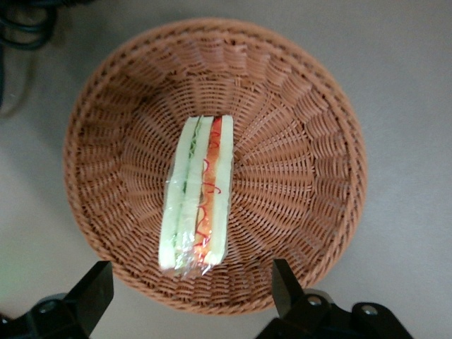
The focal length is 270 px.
What would you say the width of the basket seen at (296,176) is?
(A) 11.3 inches
(B) 6.0 inches
(C) 39.8 inches
(D) 21.2 inches
Answer:
A
Now find how far the sandwich seen at (198,193) is from the basket seen at (296,176).
(A) 7.0 inches
(B) 4.6 inches
Answer:
B
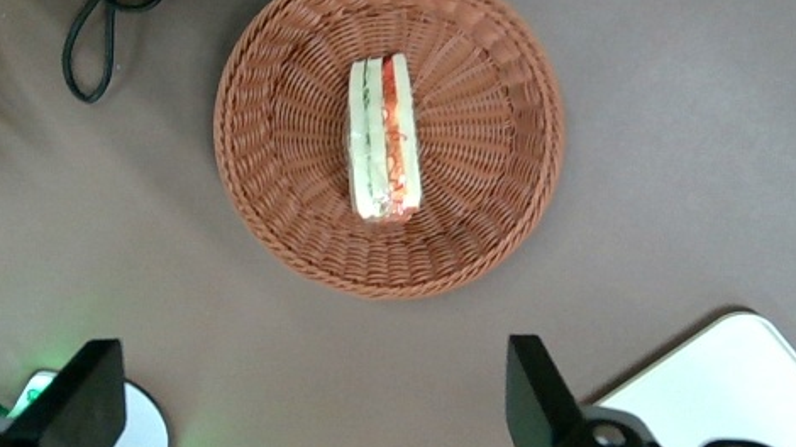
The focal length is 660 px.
What would you say the width of the sandwich seen at (380,137) is?
(A) 11.7 inches
(B) 6.6 inches
(C) 3.8 inches
(D) 2.1 inches
Answer:
D
Now find how far the sandwich seen at (380,137) is from the tray seen at (769,390).
(A) 30.9 inches
(B) 10.8 inches
(C) 18.3 inches
Answer:
C
